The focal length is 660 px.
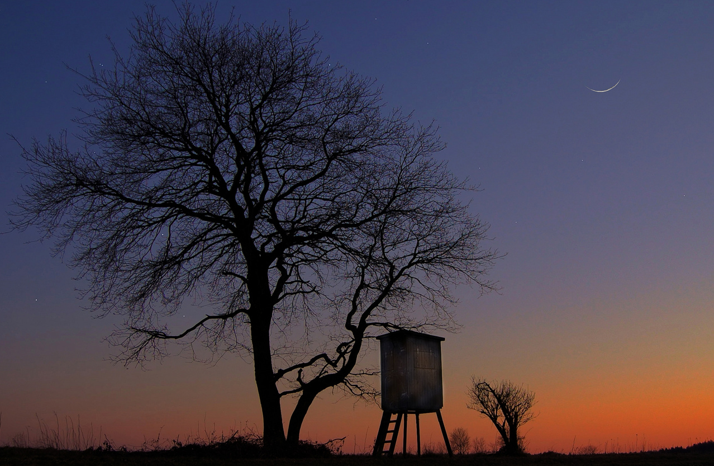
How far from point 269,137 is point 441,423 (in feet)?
33.2

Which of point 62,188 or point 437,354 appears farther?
point 437,354

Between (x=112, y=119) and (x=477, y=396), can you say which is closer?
(x=112, y=119)

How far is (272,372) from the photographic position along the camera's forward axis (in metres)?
18.0

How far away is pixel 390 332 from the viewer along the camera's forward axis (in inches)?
781

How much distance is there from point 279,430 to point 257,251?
15.9 ft

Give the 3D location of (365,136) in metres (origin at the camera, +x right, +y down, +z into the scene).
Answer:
(0.24, -2.71, 18.79)

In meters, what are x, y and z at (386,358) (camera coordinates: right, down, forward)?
(0.91, 3.83, 20.18)

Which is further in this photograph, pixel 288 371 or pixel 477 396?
pixel 477 396

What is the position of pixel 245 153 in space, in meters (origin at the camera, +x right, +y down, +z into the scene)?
(-3.01, -2.15, 18.17)

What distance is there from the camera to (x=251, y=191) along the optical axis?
18.5m

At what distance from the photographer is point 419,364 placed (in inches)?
795

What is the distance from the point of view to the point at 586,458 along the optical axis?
18.9 metres

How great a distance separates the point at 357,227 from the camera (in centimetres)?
1854

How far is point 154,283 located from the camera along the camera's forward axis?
1713cm

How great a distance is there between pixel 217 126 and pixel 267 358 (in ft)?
21.0

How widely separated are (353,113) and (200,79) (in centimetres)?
418

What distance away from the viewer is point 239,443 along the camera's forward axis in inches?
670

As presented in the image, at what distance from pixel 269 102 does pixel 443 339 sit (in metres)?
9.13

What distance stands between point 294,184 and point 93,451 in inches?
330

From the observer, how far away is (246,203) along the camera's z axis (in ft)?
59.8
